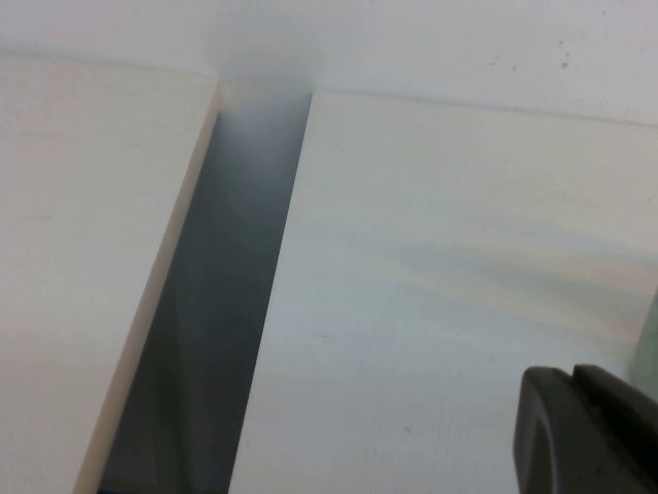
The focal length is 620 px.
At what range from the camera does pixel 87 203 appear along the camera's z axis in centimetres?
45.4

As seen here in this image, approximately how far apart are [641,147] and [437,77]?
19.1cm

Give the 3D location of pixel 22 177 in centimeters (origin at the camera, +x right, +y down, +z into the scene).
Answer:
(-22.9, -5.9, 47.3)

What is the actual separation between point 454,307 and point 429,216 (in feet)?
0.32

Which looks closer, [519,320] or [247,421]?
[247,421]

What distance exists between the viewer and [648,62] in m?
0.56

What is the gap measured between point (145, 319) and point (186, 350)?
435 millimetres

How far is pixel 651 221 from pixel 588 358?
16.8 cm

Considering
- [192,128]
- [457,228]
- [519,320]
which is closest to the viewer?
[519,320]

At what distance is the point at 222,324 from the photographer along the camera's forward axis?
0.78m

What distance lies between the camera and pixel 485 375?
0.34 m

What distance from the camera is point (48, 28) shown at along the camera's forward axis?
1.915ft

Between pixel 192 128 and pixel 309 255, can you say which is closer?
pixel 309 255

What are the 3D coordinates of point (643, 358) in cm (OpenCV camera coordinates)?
(15.3, 5.0, 30.2)

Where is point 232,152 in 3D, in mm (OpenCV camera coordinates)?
(-95, -106, 642)

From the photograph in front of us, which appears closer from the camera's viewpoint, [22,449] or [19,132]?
[22,449]

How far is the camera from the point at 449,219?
0.46 metres

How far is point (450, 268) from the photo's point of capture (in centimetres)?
41.4

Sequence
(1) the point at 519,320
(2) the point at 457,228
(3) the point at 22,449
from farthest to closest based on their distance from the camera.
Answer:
(2) the point at 457,228 > (1) the point at 519,320 > (3) the point at 22,449

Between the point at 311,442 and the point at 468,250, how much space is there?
0.625 ft

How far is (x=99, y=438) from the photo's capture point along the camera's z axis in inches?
12.18

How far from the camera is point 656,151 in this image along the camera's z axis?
552 mm

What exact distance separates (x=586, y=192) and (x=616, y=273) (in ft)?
0.33
